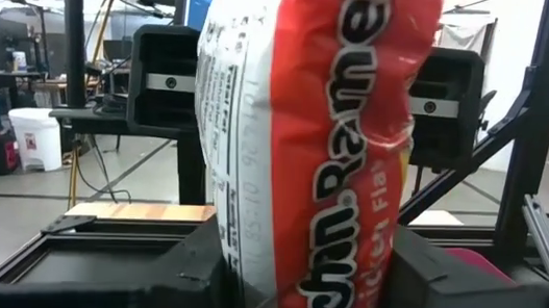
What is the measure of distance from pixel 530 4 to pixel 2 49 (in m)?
5.437

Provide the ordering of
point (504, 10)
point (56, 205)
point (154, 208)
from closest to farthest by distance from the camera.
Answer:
point (154, 208) → point (56, 205) → point (504, 10)

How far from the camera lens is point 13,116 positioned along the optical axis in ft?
10.739

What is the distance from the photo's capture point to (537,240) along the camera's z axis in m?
0.492

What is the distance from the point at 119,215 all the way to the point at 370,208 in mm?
619

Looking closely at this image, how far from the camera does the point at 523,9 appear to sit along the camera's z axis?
3.493m

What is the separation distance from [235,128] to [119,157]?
13.535 ft

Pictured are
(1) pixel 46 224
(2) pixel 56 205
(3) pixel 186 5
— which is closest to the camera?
(3) pixel 186 5

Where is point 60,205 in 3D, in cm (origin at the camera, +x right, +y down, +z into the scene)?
(-171.1, 41.3, 262.9)

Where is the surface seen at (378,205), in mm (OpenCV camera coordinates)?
(19, 10, 64)

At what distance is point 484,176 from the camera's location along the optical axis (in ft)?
11.926

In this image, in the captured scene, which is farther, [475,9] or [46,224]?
[475,9]

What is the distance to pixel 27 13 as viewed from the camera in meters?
3.872

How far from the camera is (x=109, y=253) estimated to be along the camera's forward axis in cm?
49.4

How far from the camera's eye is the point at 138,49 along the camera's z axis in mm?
181

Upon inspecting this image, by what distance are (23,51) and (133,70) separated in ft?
14.533

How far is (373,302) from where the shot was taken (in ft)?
0.235

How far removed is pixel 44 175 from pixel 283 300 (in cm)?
395.9

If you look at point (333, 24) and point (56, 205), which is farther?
point (56, 205)

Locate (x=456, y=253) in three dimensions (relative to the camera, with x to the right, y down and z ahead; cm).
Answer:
(22.2, 12.2, 41.5)

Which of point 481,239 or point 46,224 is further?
point 46,224

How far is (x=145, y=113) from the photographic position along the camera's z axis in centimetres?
19.0

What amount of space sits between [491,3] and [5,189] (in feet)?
17.501
